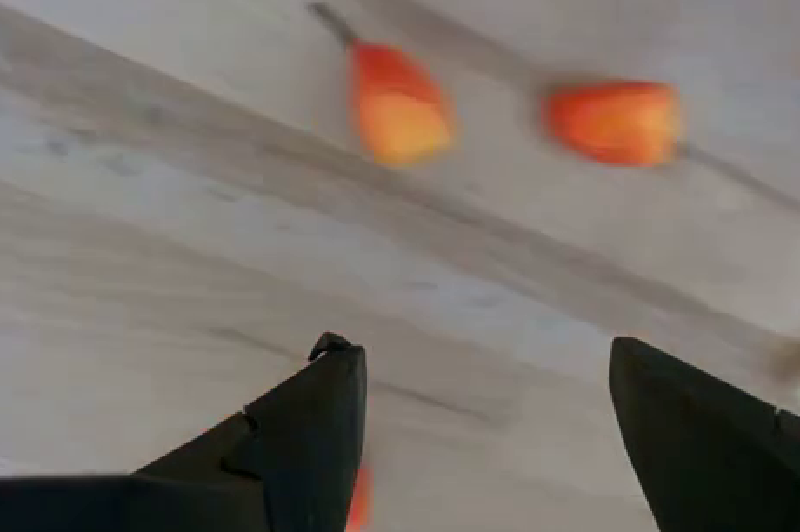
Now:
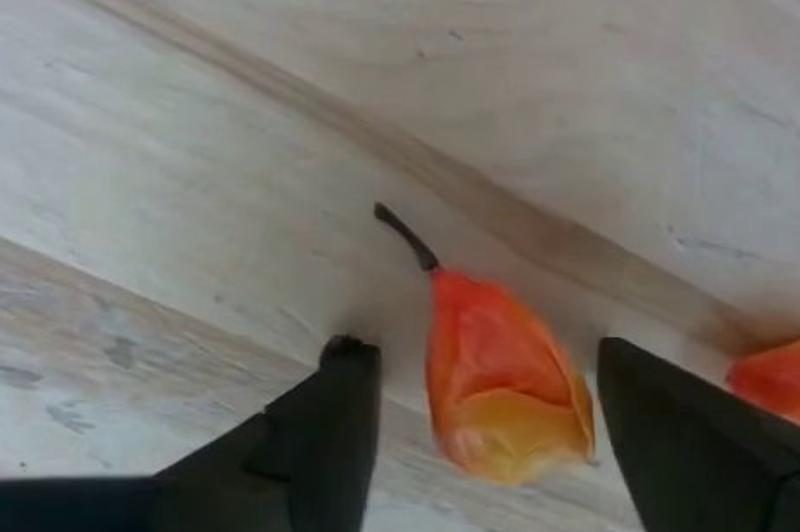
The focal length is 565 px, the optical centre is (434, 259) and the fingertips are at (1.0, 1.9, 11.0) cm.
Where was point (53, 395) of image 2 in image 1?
[107, 150]
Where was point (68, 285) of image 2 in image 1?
[117, 69]
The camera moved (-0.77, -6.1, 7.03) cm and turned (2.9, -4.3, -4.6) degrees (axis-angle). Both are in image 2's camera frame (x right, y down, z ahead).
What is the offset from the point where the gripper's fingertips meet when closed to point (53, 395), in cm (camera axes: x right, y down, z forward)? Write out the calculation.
Match in image 1: (107, 150)
Lens distortion: small
Corrected for the turn = (107, 150) rotated by (-2.9, 4.3, 4.6) degrees = (172, 160)
Shift in y = 160 - 395 = -235 px
Pixels from centre = 160 - 259 = -99 px
Depth = (focal length * move down - pixels from centre * move ahead) / shift = (565 * (-6.1) - (-99) * 7.03) / (-235) = (-3446.5 - (-695.97)) / (-235) = -2750.53 / (-235) = 11.7 cm
Right of the camera = (x - centre x) * depth / focal length = (53 - 434) * 11.7 / 565 = -7.9 cm
Down from the camera = (y - centre y) * depth / focal length = (395 - 259) * 11.7 / 565 = 2.8 cm
From the fingertips = (right, down, depth) - fingertips = (-7.9, 2.8, 11.7) - (1.0, 1.9, 11.0) = (-8.9, 0.9, 0.7) cm
If I closed now, would that point be between the fingertips? no
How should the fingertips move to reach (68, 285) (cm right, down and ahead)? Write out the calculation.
Match in image 1: (117, 69)
Lens distortion: small
Corrected for the turn = (117, 69) rotated by (-2.9, 4.3, 4.6) degrees = (189, 85)
Shift in y = 85 - 285 = -200 px
Pixels from centre = 85 - 259 = -174 px
Depth = (focal length * move down - pixels from centre * move ahead) / shift = (565 * (-6.1) - (-174) * 7.03) / (-200) = (-3446.5 - (-1223.22)) / (-200) = -2223.28 / (-200) = 11.1 cm
Right of the camera = (x - centre x) * depth / focal length = (68 - 434) * 11.1 / 565 = -7.2 cm
Down from the camera = (y - centre y) * depth / focal length = (285 - 259) * 11.1 / 565 = 0.5 cm
From the fingertips = (right, down, depth) - fingertips = (-7.2, 0.5, 11.1) - (1.0, 1.9, 11.0) = (-8.2, -1.4, 0.1) cm
If I closed now, would that point be between the fingertips? no
